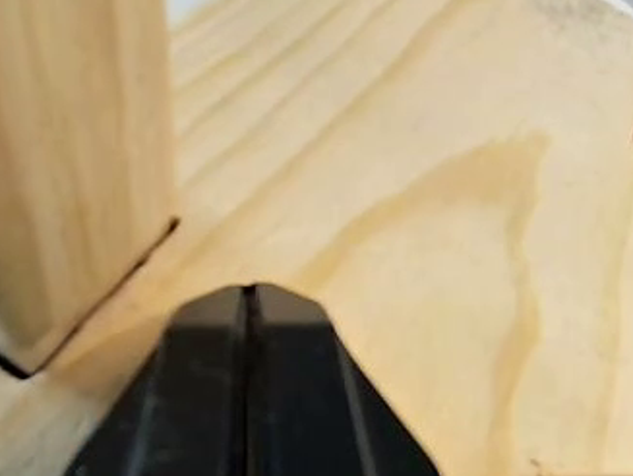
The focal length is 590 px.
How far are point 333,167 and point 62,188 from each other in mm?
64

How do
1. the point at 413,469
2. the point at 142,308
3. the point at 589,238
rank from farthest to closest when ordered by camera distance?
the point at 589,238
the point at 142,308
the point at 413,469

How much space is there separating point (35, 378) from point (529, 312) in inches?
3.60

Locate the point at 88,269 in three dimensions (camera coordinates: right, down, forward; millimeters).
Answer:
(-34, 5, 83)

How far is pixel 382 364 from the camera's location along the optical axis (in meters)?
0.104

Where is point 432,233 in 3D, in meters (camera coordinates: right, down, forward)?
(0.023, -0.001, 0.124)

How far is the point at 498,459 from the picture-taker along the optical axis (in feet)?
0.331

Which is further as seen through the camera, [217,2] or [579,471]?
[217,2]

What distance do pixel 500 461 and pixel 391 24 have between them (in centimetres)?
10.8

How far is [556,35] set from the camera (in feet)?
0.590

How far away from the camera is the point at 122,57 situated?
0.238 feet

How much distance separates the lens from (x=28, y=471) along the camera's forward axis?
0.074 m

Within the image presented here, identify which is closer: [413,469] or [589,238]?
[413,469]

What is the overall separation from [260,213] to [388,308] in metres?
0.030

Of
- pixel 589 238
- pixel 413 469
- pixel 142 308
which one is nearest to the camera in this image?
pixel 413 469

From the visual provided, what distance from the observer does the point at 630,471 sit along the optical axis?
0.109 meters

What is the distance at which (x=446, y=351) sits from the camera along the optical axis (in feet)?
0.359

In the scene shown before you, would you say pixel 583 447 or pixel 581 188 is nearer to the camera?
pixel 583 447

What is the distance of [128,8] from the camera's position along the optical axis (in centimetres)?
7.1

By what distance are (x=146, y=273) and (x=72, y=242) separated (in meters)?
0.021

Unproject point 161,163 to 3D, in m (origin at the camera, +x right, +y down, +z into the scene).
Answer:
(-0.025, -0.012, 0.092)

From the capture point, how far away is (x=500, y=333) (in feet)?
0.379

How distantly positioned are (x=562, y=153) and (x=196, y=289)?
9.7 centimetres
